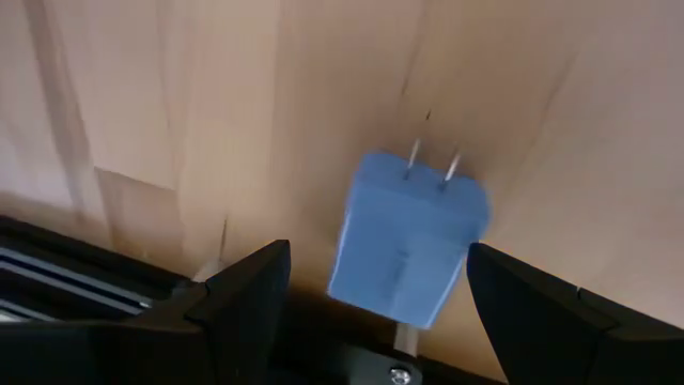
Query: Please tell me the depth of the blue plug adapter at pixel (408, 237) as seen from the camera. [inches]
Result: 4.4 inches
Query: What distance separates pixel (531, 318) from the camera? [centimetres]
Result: 7.4 centimetres
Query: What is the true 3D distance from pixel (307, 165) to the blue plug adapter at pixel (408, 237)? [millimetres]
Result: 54 millimetres
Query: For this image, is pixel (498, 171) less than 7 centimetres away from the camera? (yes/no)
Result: No
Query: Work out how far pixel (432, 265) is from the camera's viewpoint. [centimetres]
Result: 11.6 centimetres
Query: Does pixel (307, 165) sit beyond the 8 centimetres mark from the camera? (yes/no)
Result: Yes
